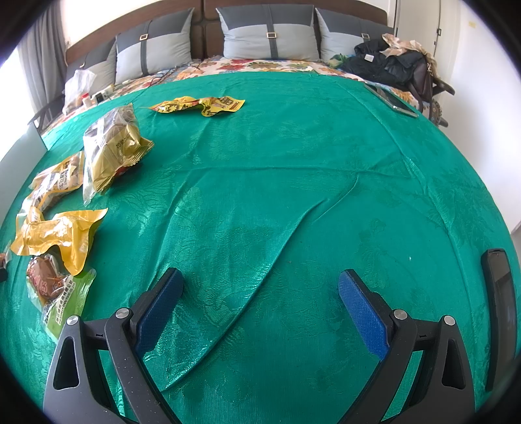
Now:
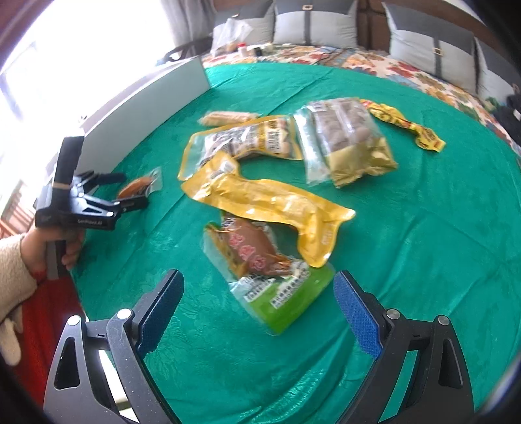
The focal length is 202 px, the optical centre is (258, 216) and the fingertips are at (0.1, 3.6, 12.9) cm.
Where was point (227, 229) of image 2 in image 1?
[29, 269]
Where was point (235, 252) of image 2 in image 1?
[33, 286]
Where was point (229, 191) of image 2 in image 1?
[31, 237]
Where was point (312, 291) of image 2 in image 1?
[80, 299]
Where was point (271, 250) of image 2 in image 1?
[53, 274]
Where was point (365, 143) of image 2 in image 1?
[113, 140]
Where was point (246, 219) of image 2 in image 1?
[39, 256]
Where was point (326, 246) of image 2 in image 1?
[84, 253]
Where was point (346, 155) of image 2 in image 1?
[99, 160]
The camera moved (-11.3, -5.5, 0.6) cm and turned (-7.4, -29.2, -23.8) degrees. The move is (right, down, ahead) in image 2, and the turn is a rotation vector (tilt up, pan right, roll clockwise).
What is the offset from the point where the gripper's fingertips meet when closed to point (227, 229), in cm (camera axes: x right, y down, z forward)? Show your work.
Same point in image 1: (29, 269)
Lens distortion: too large to triangulate
Estimated depth ≈ 16.7 cm
Right of the camera = (x - centre x) * depth / focal length = (227 - 258) * 16.7 / 202 = -2.6 cm
Down from the camera = (y - centre y) * depth / focal length = (229 - 216) * 16.7 / 202 = 1.1 cm
From the fingertips = (right, down, depth) - fingertips = (-2.6, 1.1, 16.7) - (0.1, 3.6, 12.9) = (-2.7, -2.5, 3.8) cm
Between the fingers? no
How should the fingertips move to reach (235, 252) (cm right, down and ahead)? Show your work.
Same point in image 1: (33, 286)
Lens distortion: too large to triangulate
Estimated depth ≈ 15.6 cm
Right of the camera = (x - centre x) * depth / focal length = (235 - 258) * 15.6 / 202 = -1.8 cm
Down from the camera = (y - centre y) * depth / focal length = (252 - 216) * 15.6 / 202 = 2.8 cm
From the fingertips = (right, down, depth) - fingertips = (-1.8, 2.8, 15.6) - (0.1, 3.6, 12.9) = (-1.9, -0.8, 2.7) cm
Between the fingers? no
